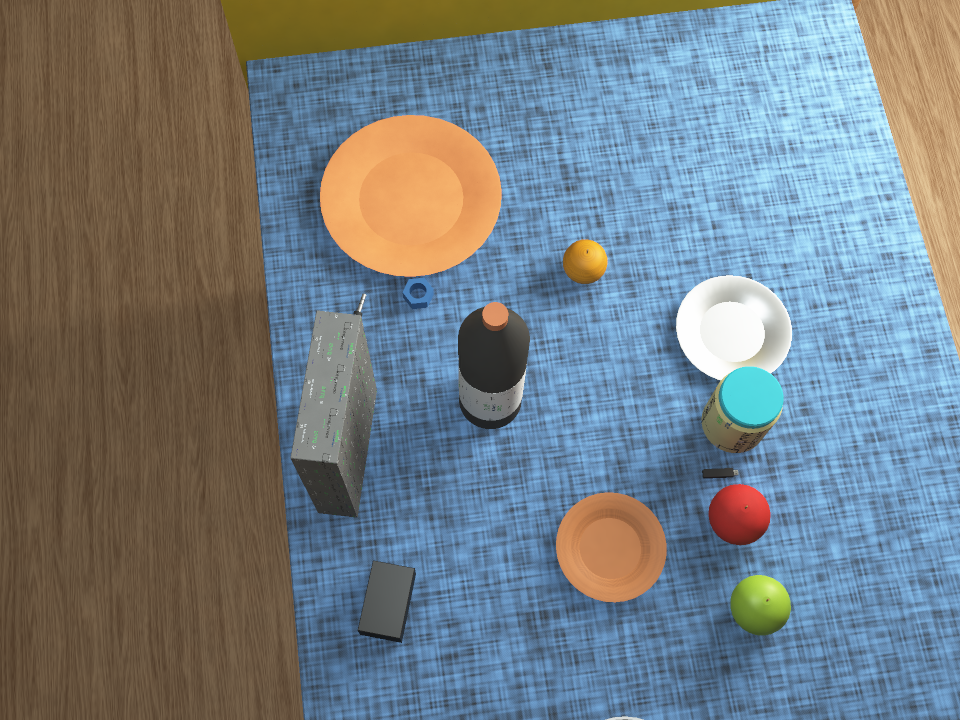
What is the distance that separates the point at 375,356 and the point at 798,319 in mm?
610

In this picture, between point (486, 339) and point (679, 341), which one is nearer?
point (486, 339)

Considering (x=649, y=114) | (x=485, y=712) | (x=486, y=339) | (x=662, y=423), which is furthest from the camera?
(x=649, y=114)

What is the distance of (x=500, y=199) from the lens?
5.801 feet

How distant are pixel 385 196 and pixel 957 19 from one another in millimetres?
1865

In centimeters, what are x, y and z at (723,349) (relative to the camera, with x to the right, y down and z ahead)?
(34.6, -1.5, 170.4)

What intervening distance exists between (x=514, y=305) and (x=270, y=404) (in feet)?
3.326

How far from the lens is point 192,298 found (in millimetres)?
2676

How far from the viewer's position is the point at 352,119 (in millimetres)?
1833

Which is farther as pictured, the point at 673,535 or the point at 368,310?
the point at 368,310

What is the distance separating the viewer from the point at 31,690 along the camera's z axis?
7.803 ft

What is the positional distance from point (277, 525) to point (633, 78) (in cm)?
120.6

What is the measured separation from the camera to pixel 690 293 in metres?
1.721

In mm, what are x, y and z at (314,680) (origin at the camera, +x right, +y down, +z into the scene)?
(-213, 413, 1543)

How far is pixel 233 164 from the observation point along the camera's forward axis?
2.795m

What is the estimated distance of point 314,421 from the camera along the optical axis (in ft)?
4.519

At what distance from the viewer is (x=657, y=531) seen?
1601 mm
